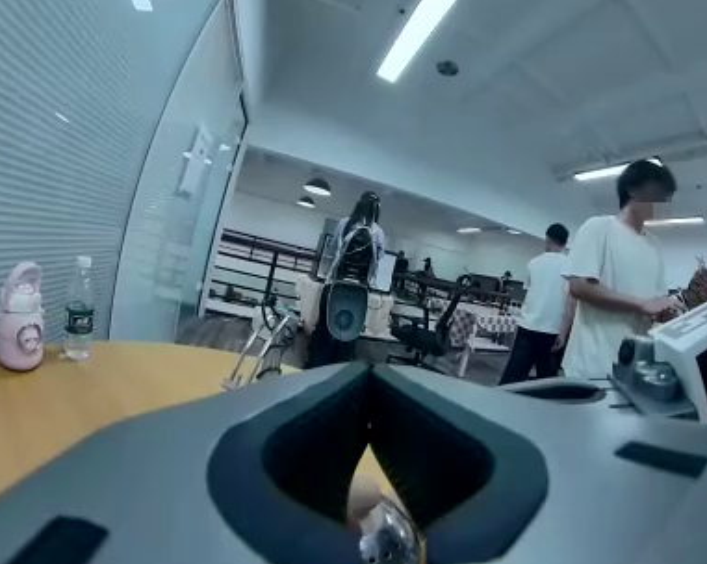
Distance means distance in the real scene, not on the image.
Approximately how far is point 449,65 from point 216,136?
202.1 centimetres

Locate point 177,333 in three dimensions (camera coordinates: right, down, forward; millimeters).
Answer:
(-1665, 527, 2467)

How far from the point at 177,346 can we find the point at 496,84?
4096 millimetres

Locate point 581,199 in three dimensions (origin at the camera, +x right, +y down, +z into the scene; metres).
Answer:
(4.988, -1.631, 4.845)

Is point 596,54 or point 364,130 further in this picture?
point 364,130

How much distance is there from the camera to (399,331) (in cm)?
273.2

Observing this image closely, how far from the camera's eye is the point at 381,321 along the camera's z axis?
9.011 feet

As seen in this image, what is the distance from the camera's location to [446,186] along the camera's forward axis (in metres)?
3.876

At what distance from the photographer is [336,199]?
5.550 metres

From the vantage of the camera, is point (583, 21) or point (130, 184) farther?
point (583, 21)

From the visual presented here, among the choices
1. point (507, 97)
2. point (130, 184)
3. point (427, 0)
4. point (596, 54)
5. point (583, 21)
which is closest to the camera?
point (130, 184)

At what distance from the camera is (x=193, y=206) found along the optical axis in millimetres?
1978

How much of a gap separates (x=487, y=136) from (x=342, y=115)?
2.473 m

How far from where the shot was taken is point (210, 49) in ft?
3.789

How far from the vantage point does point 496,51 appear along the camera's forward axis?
223.4 centimetres

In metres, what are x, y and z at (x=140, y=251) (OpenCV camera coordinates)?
(-1.099, -0.121, 1.254)

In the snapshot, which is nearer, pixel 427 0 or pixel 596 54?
pixel 427 0

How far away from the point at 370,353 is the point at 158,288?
7.497ft

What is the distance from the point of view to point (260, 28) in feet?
5.712

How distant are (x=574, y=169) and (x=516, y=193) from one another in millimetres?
1397

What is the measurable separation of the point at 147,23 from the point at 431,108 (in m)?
3.930

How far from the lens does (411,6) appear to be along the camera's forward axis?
1925mm

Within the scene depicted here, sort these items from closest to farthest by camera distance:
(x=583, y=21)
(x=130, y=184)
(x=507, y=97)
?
(x=130, y=184), (x=583, y=21), (x=507, y=97)
